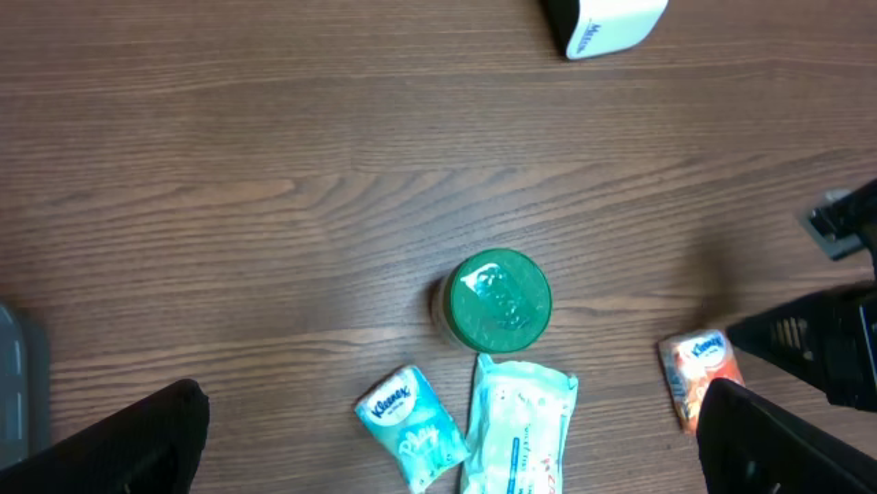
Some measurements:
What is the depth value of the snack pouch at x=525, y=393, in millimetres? approx. 324 mm
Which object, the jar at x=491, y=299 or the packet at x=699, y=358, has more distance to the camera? the packet
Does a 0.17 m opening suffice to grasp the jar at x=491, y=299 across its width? yes
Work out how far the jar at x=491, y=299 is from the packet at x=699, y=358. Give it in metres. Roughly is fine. approx. 0.20 m
